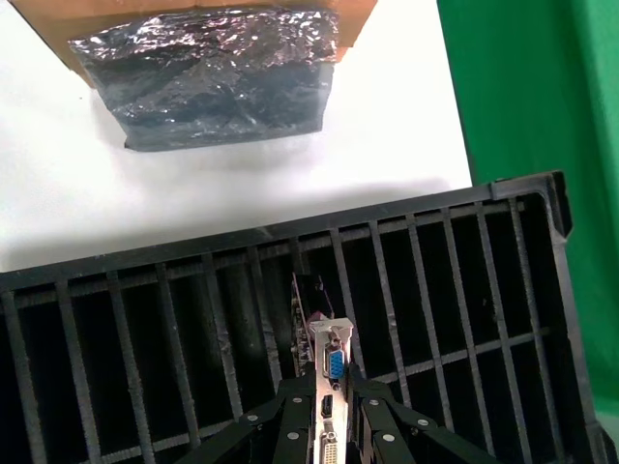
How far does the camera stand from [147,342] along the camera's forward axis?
0.34 m

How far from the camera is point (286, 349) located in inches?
14.32

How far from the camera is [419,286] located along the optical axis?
1.204ft

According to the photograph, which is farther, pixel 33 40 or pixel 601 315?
pixel 601 315

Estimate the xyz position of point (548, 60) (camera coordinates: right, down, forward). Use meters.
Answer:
(0.427, -0.314, 0.674)

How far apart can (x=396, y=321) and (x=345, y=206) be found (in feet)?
0.55

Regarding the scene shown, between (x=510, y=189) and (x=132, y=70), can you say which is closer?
(x=132, y=70)

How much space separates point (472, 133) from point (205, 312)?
747 mm

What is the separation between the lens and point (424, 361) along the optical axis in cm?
36.5

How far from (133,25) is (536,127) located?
2.333 feet

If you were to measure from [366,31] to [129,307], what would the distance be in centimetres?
44.3

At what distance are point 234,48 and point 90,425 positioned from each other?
0.34m

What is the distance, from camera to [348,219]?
1.099 ft

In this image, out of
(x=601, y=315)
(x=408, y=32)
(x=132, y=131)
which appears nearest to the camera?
(x=132, y=131)

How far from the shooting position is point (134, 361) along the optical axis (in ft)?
1.01

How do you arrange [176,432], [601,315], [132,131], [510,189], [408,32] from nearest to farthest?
[176,432], [510,189], [132,131], [408,32], [601,315]

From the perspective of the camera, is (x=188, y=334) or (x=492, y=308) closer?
(x=188, y=334)

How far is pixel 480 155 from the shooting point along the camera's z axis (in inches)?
33.53

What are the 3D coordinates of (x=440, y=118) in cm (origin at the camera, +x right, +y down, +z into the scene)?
(17.8, -16.0, 52.0)

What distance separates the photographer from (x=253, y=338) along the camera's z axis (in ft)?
1.40

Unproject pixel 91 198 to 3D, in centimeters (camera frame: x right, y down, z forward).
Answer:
(-24.9, -4.1, 42.6)

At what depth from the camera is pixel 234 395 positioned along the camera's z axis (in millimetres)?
324

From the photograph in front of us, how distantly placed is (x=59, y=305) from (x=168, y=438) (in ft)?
0.46
